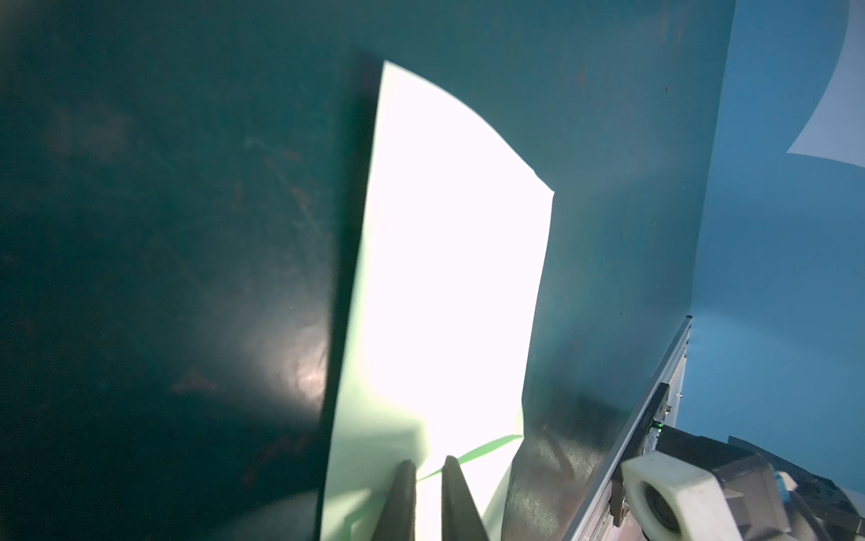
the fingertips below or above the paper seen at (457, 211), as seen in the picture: below
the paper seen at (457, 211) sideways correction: right by 1.0 centimeters
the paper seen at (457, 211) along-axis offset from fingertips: 2.9 centimeters
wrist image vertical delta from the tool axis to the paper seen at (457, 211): up by 6.6 centimeters
